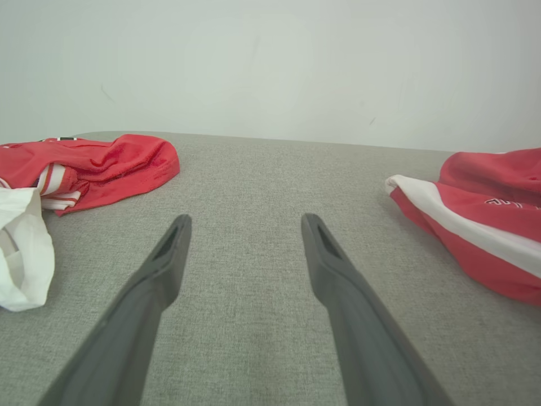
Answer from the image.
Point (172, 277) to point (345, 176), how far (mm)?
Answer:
303 millimetres
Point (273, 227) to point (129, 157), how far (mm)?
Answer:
191 millimetres
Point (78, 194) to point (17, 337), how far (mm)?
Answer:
145 millimetres
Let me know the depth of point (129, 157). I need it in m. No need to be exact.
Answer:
0.31 metres
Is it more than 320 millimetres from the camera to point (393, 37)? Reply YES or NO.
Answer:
YES
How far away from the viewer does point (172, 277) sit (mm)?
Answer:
82 millimetres
